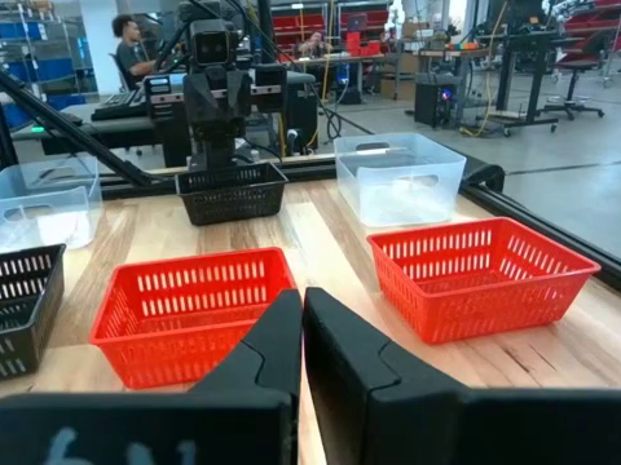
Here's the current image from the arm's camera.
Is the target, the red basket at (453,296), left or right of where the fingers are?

right

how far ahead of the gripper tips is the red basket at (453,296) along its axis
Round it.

7 inches

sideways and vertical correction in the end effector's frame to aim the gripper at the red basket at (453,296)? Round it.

right by 5 inches, down by 4 inches

